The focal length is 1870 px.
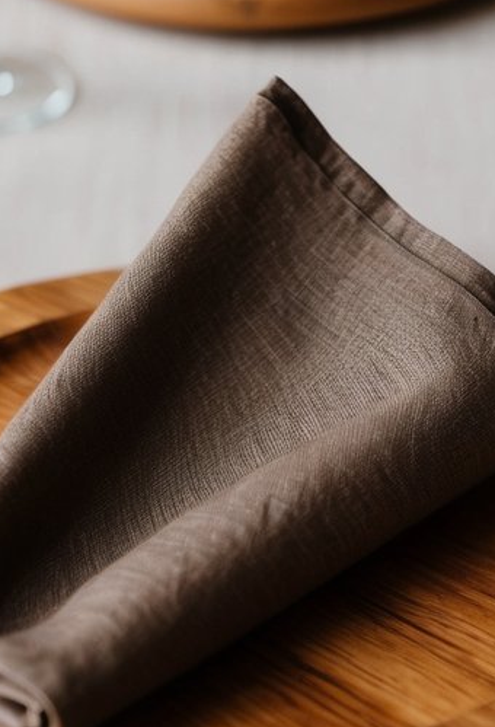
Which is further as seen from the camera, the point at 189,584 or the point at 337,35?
the point at 337,35

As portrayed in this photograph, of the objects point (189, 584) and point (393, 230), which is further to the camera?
point (393, 230)

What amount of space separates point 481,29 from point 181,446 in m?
0.41

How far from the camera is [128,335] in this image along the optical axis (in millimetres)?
552

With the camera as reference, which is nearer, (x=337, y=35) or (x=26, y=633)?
(x=26, y=633)

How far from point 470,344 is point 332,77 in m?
0.33

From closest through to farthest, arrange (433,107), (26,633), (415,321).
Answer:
(26,633) → (415,321) → (433,107)

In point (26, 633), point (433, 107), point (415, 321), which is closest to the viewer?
point (26, 633)

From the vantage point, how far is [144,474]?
542mm

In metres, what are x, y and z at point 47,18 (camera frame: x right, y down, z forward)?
(-0.10, -0.17, 0.91)

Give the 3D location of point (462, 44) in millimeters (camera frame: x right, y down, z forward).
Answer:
(102, -151, 879)

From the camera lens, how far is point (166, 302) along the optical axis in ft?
1.84

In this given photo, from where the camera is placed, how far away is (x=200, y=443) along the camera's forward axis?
55 cm

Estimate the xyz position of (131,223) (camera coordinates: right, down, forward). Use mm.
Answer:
(-46, -56, 745)

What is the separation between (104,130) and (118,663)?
389 mm

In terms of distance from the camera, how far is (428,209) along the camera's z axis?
2.48 feet

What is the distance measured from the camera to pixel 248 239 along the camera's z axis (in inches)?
22.8

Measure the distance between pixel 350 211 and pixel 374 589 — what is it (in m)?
0.12

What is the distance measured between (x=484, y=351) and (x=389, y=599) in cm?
8

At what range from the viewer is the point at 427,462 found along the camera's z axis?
0.53 meters

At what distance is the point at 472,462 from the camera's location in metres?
0.54

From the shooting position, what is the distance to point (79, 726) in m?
0.46

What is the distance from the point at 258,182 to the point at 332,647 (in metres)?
0.15
